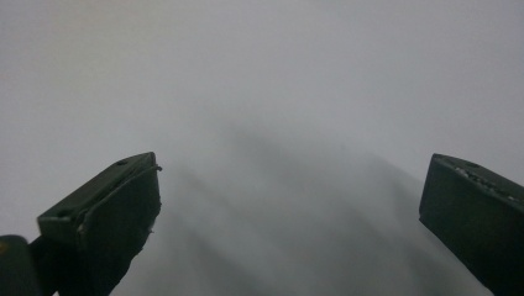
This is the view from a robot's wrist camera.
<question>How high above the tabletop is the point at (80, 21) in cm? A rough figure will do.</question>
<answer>Roughly 0 cm</answer>
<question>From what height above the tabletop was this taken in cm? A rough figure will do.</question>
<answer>Roughly 11 cm</answer>
